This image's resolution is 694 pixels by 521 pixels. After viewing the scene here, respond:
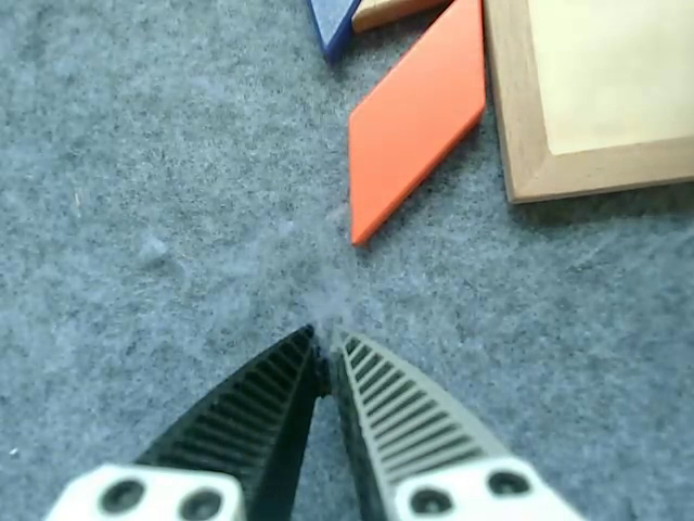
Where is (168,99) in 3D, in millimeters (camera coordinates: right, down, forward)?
(-53, -48, 147)

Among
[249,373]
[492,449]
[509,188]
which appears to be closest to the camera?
[492,449]

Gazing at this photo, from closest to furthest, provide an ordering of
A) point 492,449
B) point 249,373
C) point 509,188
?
point 492,449 < point 249,373 < point 509,188

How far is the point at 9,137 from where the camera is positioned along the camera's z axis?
153 millimetres

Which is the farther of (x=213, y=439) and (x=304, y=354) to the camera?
(x=304, y=354)

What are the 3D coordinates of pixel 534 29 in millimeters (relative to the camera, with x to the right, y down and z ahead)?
(49, -61, 130)

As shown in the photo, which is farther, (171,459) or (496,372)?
(496,372)

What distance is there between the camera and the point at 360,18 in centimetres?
13.3

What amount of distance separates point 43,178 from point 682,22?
18.5 centimetres

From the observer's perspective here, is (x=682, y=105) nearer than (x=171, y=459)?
No

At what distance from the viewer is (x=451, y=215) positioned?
0.437 ft

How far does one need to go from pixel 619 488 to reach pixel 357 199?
98mm

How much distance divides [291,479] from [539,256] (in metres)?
0.082

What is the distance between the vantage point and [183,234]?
143 mm

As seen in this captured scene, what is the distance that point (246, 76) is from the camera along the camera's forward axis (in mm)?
144

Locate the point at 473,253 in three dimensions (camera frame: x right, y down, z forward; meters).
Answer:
(0.034, -0.002, 0.132)

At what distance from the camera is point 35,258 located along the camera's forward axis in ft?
0.490

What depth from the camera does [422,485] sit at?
0.233 ft

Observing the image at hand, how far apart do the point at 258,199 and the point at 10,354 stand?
8.9 cm

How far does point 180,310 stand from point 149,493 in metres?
0.077

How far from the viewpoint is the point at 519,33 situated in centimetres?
12.9

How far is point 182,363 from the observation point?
14.1 cm

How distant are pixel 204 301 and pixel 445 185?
7.6cm
